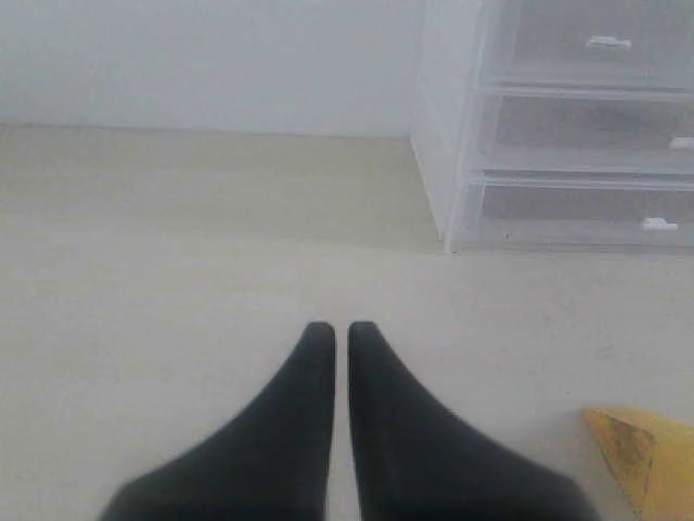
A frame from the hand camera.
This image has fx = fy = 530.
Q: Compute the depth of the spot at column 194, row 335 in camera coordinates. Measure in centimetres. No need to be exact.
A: 35
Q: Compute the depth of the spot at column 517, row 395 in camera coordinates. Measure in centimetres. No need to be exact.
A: 33
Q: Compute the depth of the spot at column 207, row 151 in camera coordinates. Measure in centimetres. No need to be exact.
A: 57
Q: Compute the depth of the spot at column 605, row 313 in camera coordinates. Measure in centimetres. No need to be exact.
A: 40
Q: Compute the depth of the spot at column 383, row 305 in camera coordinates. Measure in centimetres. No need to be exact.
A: 38
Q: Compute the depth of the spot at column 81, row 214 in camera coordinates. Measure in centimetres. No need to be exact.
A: 45
